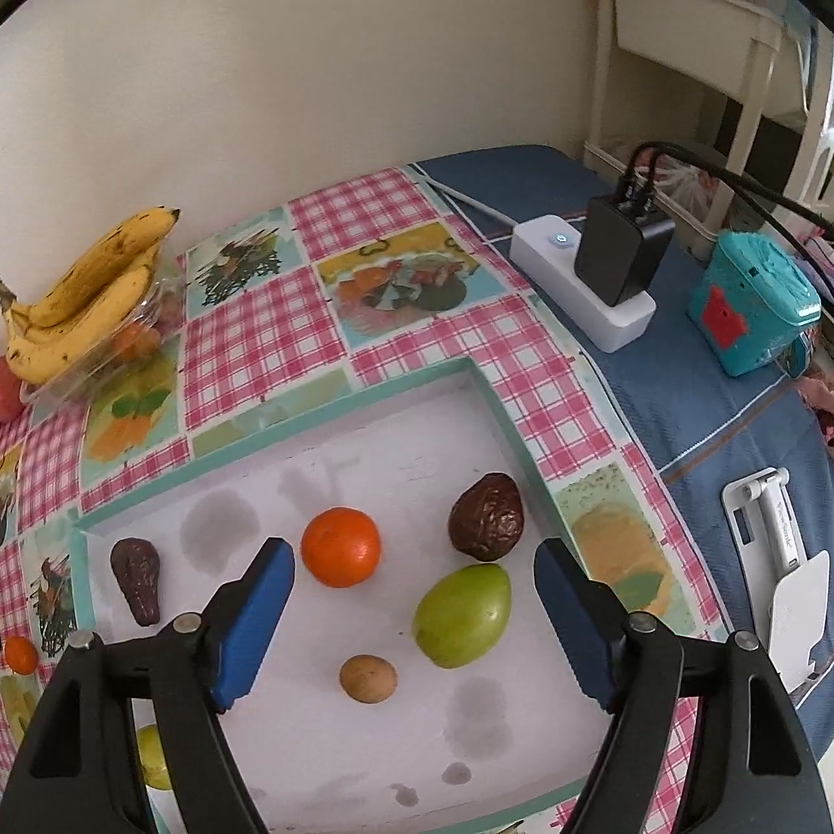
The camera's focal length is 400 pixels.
Query: Which side of the dark elongated fruit at (136, 579) needs a block so the green fruit at (463, 616) can't slide sideways into it, left or right, from the camera's view?
Result: right
Query: Scanning the image like a line of English text, which would you come to first, the green fruit at (463, 616) or the dark elongated fruit at (136, 579)?
Result: the dark elongated fruit
